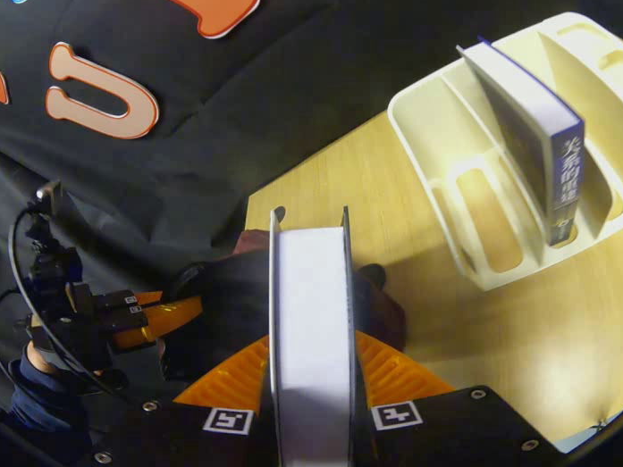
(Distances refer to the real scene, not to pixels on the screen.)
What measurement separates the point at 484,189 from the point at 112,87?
2.130 ft

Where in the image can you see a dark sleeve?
(38, 396)

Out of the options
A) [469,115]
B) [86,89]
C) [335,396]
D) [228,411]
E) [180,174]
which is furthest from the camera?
[180,174]

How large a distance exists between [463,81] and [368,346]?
13.06 inches

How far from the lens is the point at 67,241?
0.52 meters

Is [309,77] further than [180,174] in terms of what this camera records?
No

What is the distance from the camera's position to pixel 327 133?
1.916 feet

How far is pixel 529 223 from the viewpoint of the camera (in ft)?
0.93

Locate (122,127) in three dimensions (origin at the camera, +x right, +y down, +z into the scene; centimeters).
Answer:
(-41.0, -25.3, 47.7)

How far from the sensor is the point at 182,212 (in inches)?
28.78

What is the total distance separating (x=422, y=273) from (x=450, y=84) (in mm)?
290

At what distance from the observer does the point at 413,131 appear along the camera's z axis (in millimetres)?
321

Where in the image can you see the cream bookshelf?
(468, 151)

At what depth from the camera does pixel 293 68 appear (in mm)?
392

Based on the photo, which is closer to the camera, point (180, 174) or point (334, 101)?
point (334, 101)

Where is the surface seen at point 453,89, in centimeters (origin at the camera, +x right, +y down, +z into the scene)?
(17.1, -18.7, 26.6)

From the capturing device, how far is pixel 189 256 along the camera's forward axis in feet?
2.40

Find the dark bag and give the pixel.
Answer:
(228, 296)

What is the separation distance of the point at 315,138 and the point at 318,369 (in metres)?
0.58

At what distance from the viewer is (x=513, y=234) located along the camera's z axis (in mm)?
298
